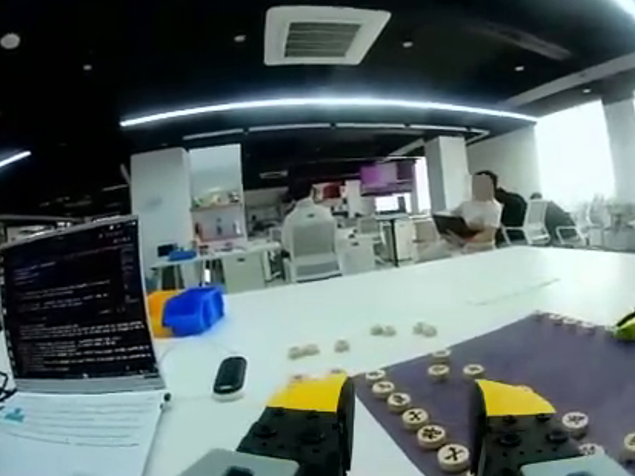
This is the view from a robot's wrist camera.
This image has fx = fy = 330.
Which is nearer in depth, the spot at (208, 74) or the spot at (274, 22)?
The spot at (274, 22)
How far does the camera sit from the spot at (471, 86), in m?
Around 3.88 m
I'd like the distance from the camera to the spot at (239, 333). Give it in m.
Around 0.69 m
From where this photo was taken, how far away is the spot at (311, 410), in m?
Around 0.09 m
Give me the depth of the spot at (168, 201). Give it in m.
Around 4.96 m
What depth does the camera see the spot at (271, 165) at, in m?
Around 6.01 m
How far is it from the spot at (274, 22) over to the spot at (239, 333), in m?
Around 2.26 m
